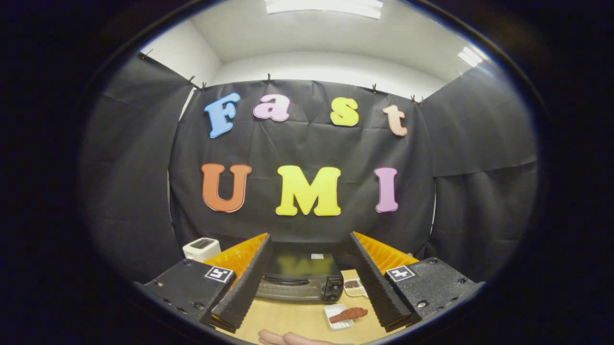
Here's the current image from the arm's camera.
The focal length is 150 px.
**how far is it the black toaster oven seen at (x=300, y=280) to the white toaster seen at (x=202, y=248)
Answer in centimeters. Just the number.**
50.2

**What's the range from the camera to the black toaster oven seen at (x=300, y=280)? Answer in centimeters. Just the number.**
37.1

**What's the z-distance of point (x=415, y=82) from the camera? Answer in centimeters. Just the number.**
108.5

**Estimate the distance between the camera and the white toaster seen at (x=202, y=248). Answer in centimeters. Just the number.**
50.7

